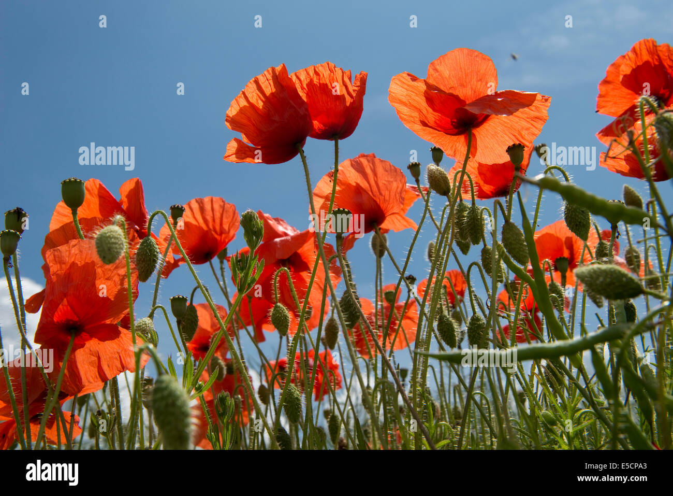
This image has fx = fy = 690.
1. What gripper opening do I need for the poppy seed pod at pixel 172,412?
About 0.4 in across.
2. What's the overall length of the poppy seed pod at pixel 172,412?
Best guess, 0.8 in.
3. What is the distance between the camera and the poppy seed pod at pixel 172,412?
Around 6.8 in.
